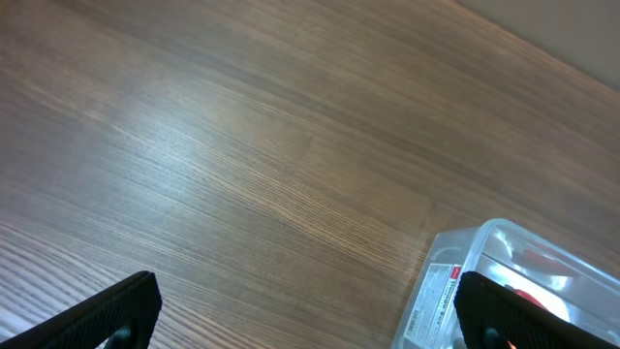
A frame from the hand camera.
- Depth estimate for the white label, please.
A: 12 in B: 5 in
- A: 12 in
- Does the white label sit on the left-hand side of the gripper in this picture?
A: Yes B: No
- B: No
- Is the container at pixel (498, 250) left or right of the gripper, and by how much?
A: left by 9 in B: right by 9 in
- B: right by 9 in
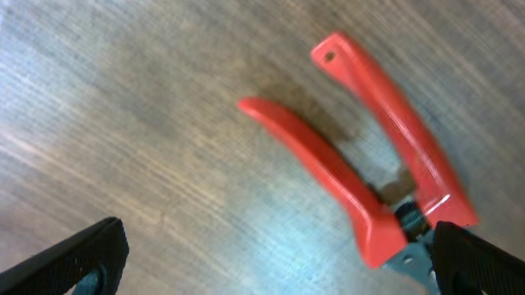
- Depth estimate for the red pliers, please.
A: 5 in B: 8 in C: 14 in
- A: 5 in
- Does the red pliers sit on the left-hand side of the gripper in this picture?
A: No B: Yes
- A: No
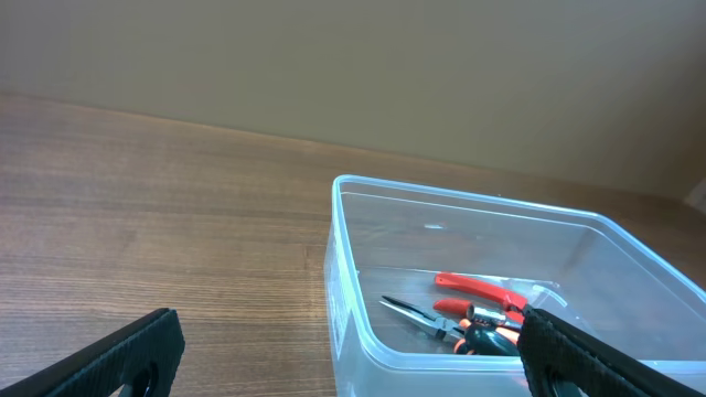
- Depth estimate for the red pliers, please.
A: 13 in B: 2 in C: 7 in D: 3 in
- A: 13 in
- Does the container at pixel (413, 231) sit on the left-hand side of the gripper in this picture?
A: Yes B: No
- B: No
